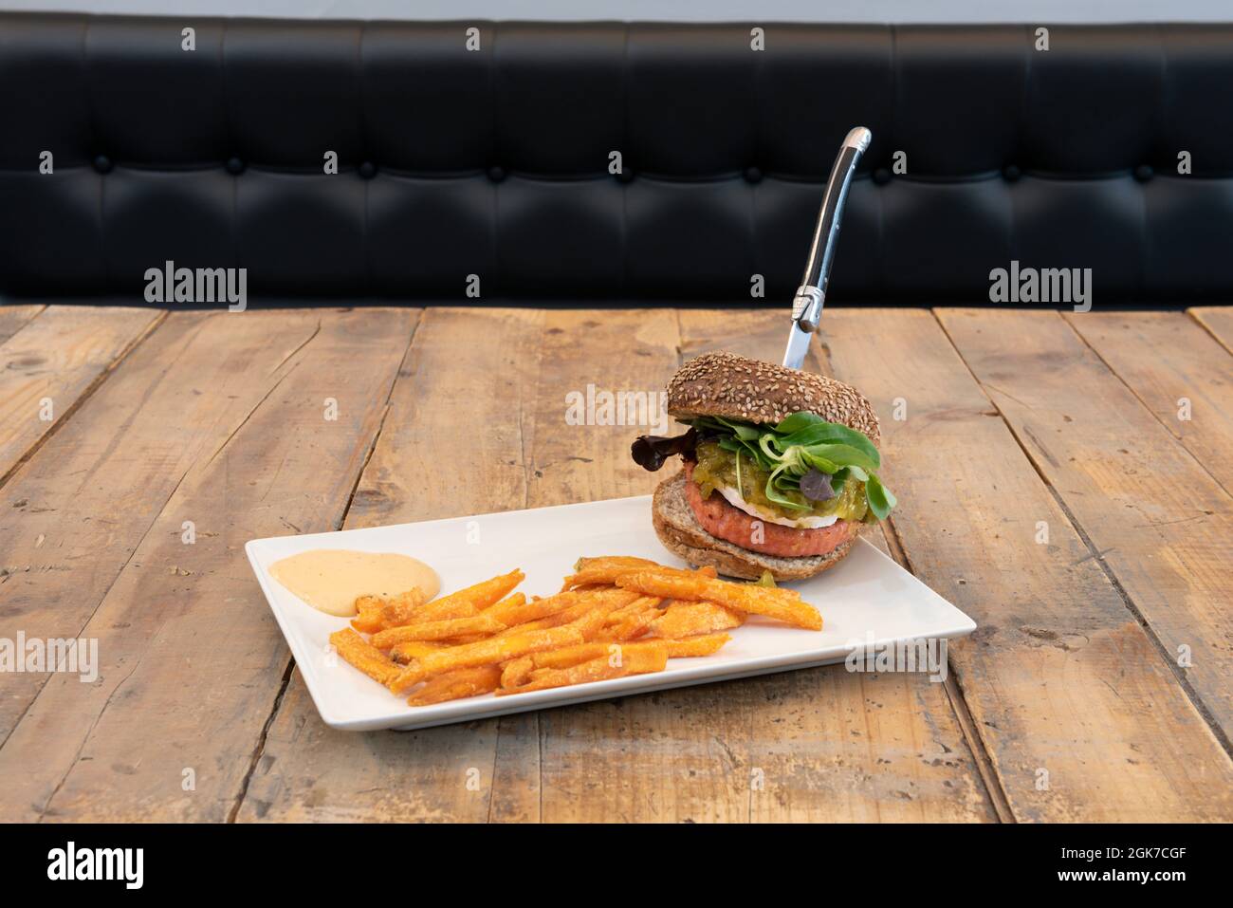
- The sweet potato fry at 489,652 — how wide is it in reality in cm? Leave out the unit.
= 1.1
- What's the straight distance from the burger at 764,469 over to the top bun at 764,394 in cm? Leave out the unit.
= 3.9
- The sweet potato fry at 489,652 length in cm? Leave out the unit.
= 9.2
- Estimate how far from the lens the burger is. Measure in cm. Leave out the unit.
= 94.3
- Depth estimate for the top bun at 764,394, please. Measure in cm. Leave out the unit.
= 95.7
